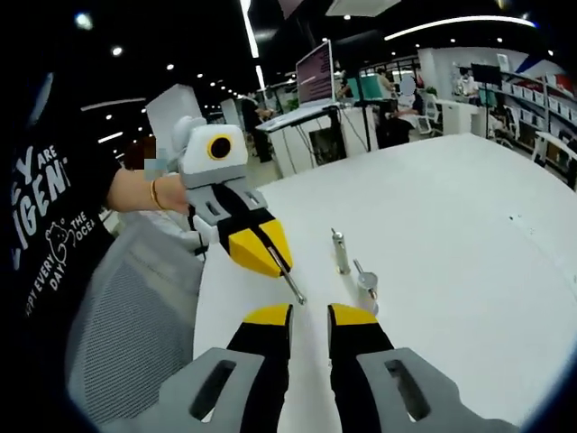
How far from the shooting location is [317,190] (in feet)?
1.51

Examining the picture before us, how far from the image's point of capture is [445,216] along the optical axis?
0.877 ft

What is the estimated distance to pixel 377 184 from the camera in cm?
41.2

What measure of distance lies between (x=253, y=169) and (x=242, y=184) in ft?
11.04

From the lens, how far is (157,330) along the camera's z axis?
0.19 metres

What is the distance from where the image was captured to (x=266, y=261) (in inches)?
5.40

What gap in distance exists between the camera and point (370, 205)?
356mm

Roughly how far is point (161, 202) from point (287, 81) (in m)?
5.50

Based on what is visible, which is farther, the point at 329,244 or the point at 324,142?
the point at 324,142

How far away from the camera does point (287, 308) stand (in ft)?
0.34

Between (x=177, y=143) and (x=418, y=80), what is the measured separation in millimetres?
5901

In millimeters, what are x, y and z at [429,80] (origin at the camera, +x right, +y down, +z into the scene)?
(3421, -3705, 3121)

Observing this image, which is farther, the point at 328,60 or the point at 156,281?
the point at 328,60

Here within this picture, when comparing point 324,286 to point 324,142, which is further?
point 324,142

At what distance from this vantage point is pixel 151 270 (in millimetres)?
239

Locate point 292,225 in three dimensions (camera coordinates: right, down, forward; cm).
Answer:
(-1.5, 1.0, 36.9)

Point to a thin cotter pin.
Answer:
(294, 288)

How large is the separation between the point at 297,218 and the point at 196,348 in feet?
0.99
